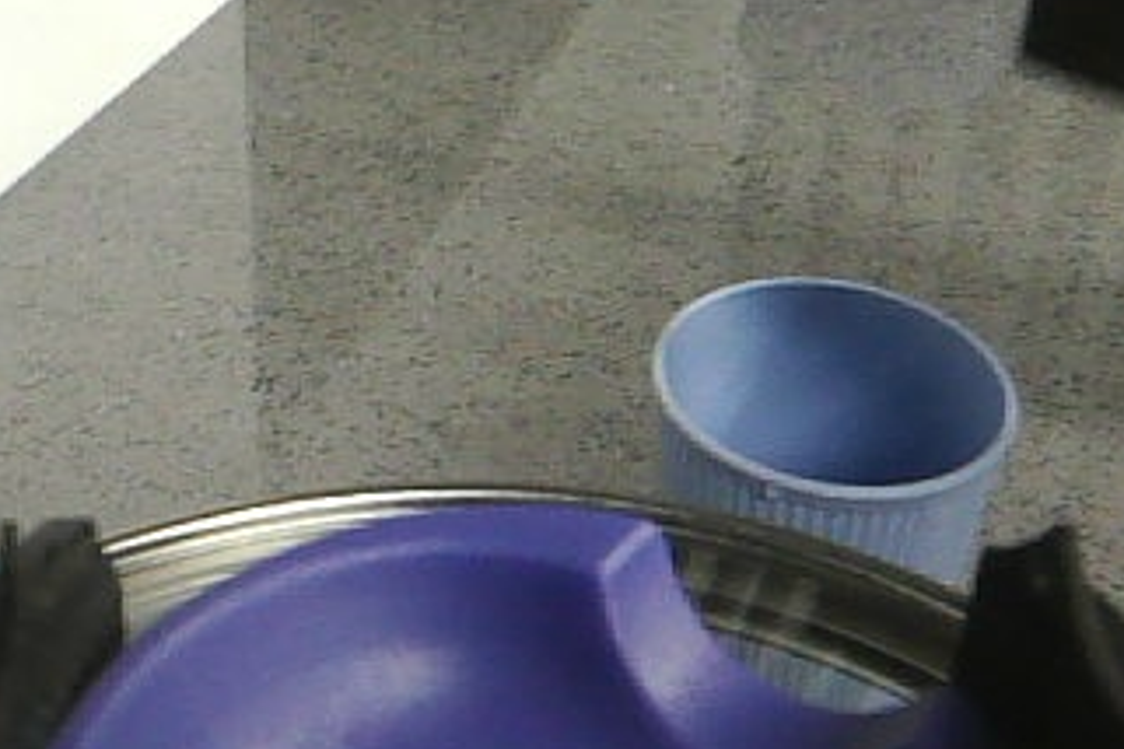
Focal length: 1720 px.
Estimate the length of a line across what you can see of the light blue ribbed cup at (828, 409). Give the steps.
True size ≈ 8.2 cm
Opposite edges: (657, 356), (1001, 464)
Size in pixels = √((1001 − 657)² + (464 − 356)²) = 361 px
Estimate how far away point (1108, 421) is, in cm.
55.8
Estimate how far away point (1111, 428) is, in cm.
55.5
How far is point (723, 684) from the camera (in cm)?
11.4
